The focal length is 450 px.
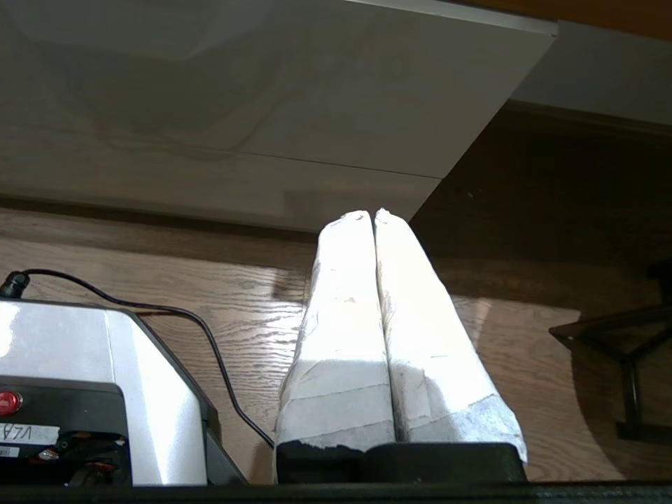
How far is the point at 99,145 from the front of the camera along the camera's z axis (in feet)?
1.983

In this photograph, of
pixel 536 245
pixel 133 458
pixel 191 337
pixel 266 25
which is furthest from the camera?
pixel 536 245

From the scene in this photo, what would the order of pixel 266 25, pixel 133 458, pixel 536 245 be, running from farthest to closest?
pixel 536 245, pixel 133 458, pixel 266 25

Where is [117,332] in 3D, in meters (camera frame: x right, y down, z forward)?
(-0.279, 0.104, 0.574)

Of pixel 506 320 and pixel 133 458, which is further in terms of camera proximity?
pixel 506 320

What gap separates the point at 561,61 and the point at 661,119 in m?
0.329

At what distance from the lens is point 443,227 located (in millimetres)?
947

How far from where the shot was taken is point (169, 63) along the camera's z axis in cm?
44.9

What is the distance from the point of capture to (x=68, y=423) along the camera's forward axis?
1.768ft

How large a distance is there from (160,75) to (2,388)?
0.420 meters

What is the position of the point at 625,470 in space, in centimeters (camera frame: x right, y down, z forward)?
(54.8, 41.4, 84.6)

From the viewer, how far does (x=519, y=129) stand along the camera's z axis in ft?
3.451

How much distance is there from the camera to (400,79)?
0.422 metres

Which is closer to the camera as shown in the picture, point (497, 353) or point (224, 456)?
point (224, 456)

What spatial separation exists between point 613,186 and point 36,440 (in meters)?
1.172

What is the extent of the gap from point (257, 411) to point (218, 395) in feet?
0.249

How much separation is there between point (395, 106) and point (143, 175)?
41.0 centimetres

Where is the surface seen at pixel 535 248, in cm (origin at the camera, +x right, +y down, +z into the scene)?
(42.4, -0.6, 95.5)

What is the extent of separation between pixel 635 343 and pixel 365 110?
0.805 metres

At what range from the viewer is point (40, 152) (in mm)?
639

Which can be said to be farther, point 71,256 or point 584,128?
point 584,128

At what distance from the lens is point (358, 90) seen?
1.465 feet

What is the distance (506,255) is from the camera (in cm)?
94.1
